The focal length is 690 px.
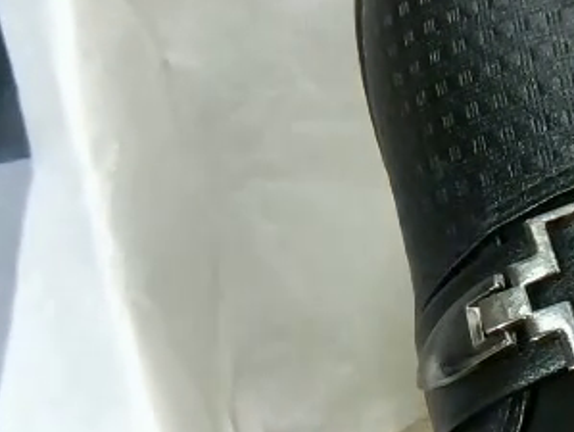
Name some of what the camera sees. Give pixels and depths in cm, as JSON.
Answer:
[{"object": "white tissue paper", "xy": [187, 277], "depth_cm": 25.3}]

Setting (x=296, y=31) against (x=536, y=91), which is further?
(x=296, y=31)

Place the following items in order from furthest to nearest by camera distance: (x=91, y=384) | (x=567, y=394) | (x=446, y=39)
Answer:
(x=91, y=384)
(x=446, y=39)
(x=567, y=394)

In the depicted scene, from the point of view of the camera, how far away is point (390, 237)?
11.81 inches

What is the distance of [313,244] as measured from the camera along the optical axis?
1.002ft

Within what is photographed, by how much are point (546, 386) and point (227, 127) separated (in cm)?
22.8

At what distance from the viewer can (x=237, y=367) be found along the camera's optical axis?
0.915 feet

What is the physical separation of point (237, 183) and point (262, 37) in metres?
0.06

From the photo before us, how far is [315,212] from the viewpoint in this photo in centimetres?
30.2

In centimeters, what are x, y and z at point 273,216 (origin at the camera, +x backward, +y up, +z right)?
(-30.4, 0.0, -0.6)

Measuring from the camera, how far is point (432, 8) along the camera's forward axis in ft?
0.35

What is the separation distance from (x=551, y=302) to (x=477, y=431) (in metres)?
0.02

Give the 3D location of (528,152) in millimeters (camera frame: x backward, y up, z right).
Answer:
(-93, 9, 34)

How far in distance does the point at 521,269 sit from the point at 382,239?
0.688ft

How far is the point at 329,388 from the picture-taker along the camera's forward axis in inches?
11.92

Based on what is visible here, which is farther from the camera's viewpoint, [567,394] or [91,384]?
[91,384]

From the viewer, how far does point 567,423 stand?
0.08m

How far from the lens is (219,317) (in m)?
0.28
